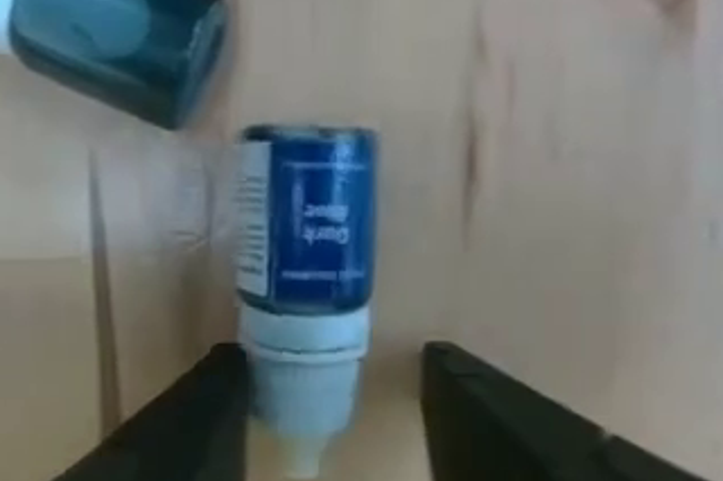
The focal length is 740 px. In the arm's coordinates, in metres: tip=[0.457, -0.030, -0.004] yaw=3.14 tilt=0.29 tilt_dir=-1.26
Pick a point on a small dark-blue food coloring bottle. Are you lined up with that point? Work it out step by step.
Small dark-blue food coloring bottle: at (306, 215)
Where the gripper would land: (349, 382)
Gap right in the image ≈ -0.005 m
Gap up in the image ≈ 0.025 m
Image right, in the arm's axes = (cos(yaw), sin(yaw)) = (cos(3.14), sin(3.14)) = (-1.000, 0.002)
Image up, in the arm's axes = (-sin(yaw), cos(yaw)) = (-0.002, -1.000)
Move = gap right × image right + gap up × image up = -0.005 × (-1.000, 0.002) + 0.025 × (-0.002, -1.000) = (0.005, -0.025) m
Target = tip + move = (0.457, -0.030) + (0.005, -0.025) = (0.462, -0.055) m
Distance to move = √(0.005² + (-0.025)²) = 0.025 m
Lined up (within 0.02 m)? 0.025 ≥ 0.02, so no
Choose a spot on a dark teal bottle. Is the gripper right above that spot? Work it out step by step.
Dark teal bottle: at (91, 21)
Where the gripper would land: (349, 382)
Gap right in the image ≈ -0.031 m
Gap up in the image ≈ 0.048 m
Image right, in the arm's axes = (cos(yaw), sin(yaw)) = (cos(3.14), sin(3.14)) = (-1.000, 0.002)
Image up, in the arm's axes = (-sin(yaw), cos(yaw)) = (-0.002, -1.000)
Move = gap right × image right + gap up × image up = -0.031 × (-1.000, 0.002) + 0.048 × (-0.002, -1.000) = (0.031, -0.048) m
Target = tip + move = (0.457, -0.030) + (0.031, -0.048) = (0.488, -0.078) m
Distance to move = √(0.031² + (-0.048)²) = 0.057 m
Lined up (within 0.02 m)? 0.057 ≥ 0.02, so no
